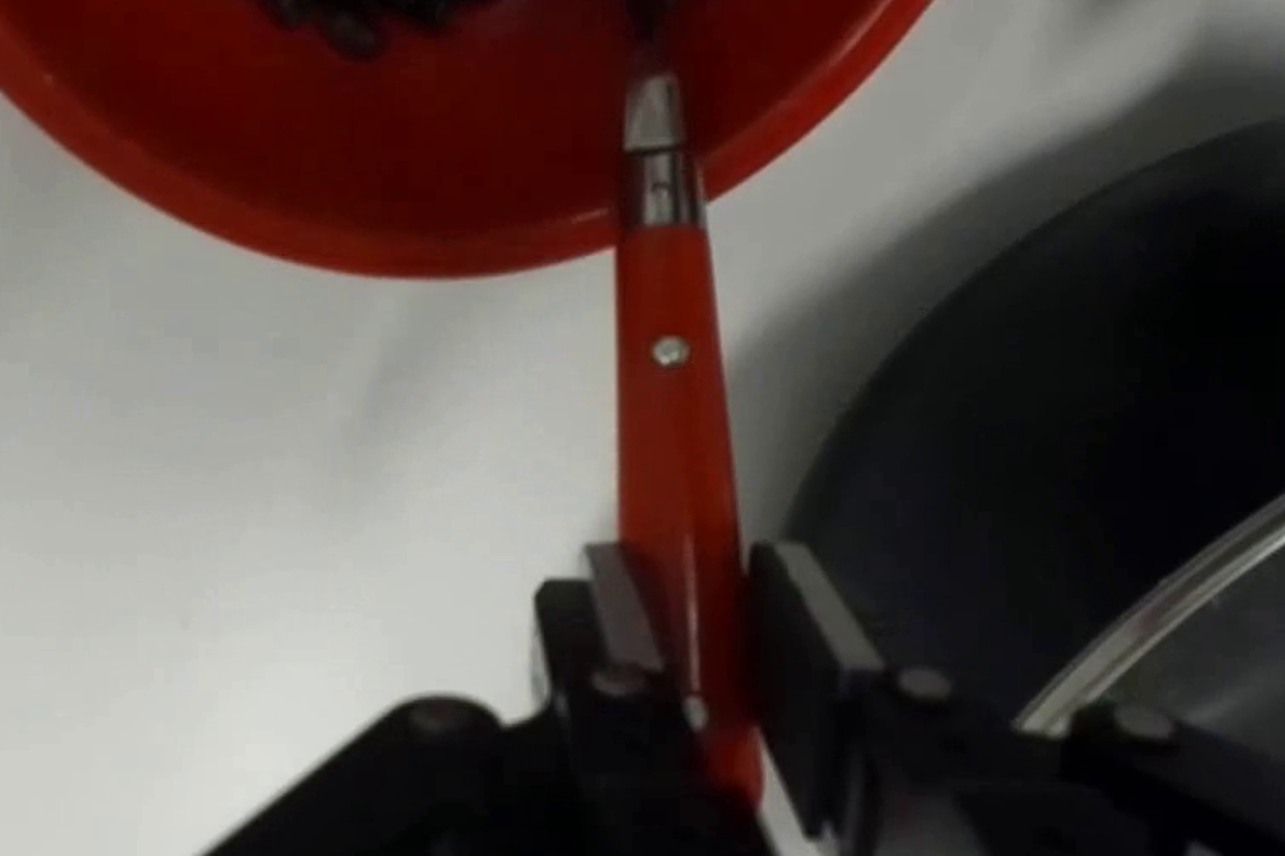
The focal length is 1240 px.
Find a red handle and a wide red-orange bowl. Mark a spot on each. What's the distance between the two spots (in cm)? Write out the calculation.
Red handle: at (677, 446), depth ≈ 16.7 cm
Wide red-orange bowl: at (414, 161), depth ≈ 21.0 cm
Offset in the image plane ≈ 6.2 cm
Depth offset = 21.0 − 16.7 = 4.3 cm
Distance = √(offset in the image plane² + depth offset²) = √(6.2² + 4.3²) = 7.5 cm
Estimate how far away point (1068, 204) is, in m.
0.27
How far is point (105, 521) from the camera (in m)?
0.28
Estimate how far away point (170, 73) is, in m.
0.20
